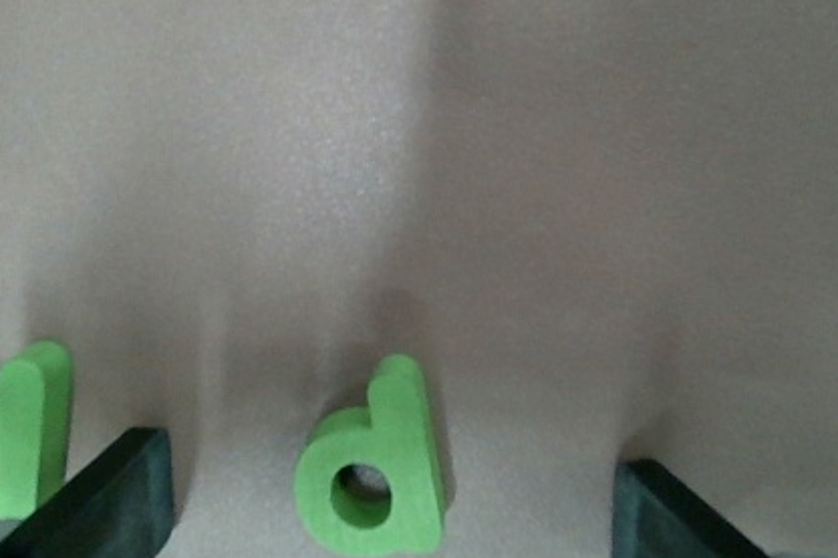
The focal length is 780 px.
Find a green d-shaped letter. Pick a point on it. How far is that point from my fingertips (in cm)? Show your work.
Where the fingertips would meet: pixel (402, 465), depth ≈ 16.4 cm
Green d-shaped letter: pixel (389, 438), depth ≈ 12.7 cm
Ahead = object depth − fingertip depth = 12.7 − 16.4 = -3.7 cm
Right of the fingertips ≈ 0.0 cm
Down from the fingertips ≈ -1.9 cm
Distance = √(ahead² + right² + down²) = √((-3.7)² + 0.0² + (-1.9)²) = 4.2 cm
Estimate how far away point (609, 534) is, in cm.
13.3
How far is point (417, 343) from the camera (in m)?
0.131
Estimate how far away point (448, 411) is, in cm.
13.2
